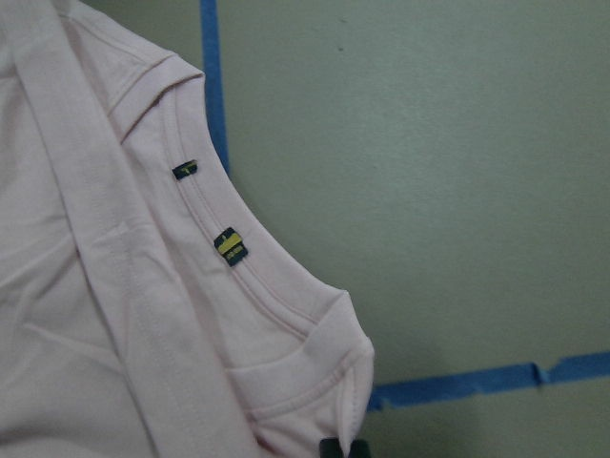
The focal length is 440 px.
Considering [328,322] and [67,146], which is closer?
[328,322]

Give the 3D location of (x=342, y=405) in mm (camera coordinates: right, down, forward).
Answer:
(13, 66, 163)

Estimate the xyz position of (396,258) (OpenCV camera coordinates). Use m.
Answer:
(0.042, 0.014, 0.205)

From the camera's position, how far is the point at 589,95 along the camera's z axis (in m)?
0.234

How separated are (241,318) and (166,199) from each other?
70 millimetres

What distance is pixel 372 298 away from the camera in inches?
7.79

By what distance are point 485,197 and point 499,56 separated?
0.290 feet

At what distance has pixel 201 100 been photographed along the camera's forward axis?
0.236 m

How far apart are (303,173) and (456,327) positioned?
0.335ft

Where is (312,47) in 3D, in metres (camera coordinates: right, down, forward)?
(0.003, -0.103, 0.252)

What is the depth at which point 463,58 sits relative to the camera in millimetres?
246

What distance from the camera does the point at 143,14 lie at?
0.869 feet

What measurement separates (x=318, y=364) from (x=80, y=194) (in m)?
0.140

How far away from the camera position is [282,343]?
0.620 ft

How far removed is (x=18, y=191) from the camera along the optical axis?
0.220m

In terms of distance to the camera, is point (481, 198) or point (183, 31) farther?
point (183, 31)

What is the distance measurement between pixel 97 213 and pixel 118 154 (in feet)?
0.104

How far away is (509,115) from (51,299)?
9.54 inches

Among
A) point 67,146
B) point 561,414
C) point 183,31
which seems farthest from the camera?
point 183,31

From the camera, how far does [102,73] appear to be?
0.794ft

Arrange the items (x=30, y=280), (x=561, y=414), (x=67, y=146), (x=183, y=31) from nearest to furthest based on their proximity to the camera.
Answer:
(x=561, y=414)
(x=30, y=280)
(x=67, y=146)
(x=183, y=31)

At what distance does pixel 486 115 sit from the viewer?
232mm

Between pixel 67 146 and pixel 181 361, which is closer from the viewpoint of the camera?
pixel 181 361
